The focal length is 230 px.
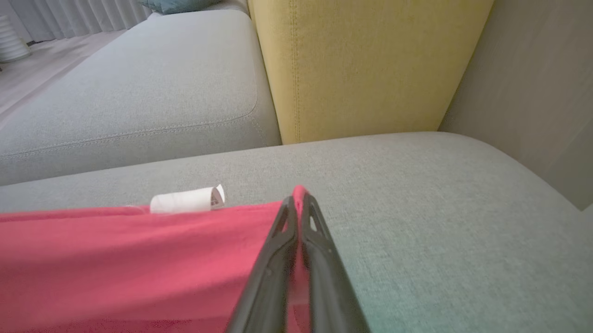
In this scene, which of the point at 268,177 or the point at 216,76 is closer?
the point at 268,177

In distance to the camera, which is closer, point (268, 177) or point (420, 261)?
point (420, 261)

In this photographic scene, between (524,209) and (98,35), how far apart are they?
150.85 inches

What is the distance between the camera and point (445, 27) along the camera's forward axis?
0.967 ft

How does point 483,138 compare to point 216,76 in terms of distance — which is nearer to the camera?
point 483,138

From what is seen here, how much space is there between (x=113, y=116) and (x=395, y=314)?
505 millimetres

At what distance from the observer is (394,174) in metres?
0.239

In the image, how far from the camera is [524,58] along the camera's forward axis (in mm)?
289

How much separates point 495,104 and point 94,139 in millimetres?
656

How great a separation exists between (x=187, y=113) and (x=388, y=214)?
378 millimetres

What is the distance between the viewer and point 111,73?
0.499m

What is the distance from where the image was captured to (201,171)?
0.254 m

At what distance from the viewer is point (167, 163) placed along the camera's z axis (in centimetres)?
28.4

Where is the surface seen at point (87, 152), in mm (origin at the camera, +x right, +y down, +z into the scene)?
(-361, -57, 383)

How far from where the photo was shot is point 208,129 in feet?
1.335

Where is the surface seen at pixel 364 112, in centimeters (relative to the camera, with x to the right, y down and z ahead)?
(11.0, -11.7, 36.8)

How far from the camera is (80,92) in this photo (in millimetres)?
446

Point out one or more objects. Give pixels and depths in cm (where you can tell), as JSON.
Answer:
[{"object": "garment", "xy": [139, 250]}, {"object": "yellow back cushion", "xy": [366, 69], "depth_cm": 31.9}]
